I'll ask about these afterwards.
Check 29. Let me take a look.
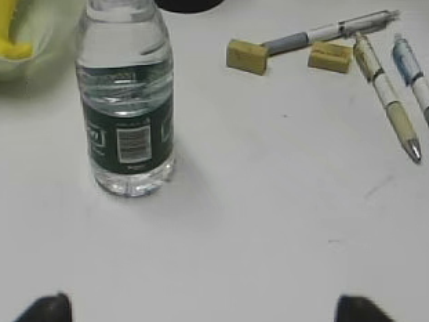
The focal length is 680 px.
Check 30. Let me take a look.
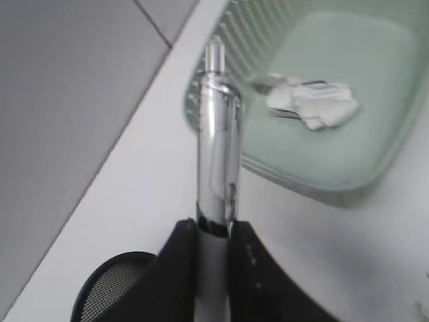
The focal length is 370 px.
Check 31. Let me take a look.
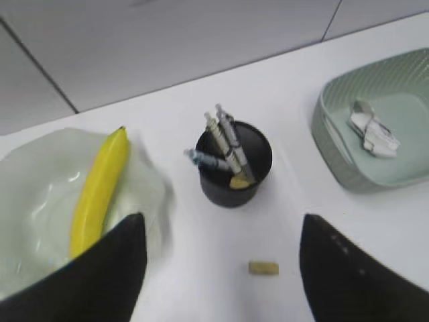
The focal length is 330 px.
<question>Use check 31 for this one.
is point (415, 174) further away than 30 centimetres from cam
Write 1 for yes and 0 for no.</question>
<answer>1</answer>
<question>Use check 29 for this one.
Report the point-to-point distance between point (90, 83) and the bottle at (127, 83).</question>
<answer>2.2 centimetres</answer>
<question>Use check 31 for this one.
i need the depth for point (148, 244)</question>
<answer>37.3 centimetres</answer>
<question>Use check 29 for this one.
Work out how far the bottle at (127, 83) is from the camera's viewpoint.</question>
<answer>38.3 centimetres</answer>
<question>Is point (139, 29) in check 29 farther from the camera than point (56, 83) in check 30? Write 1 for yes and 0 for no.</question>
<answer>1</answer>
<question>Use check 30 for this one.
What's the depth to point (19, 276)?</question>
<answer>36.1 centimetres</answer>
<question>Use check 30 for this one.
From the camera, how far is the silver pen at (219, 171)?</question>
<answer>10.5 centimetres</answer>
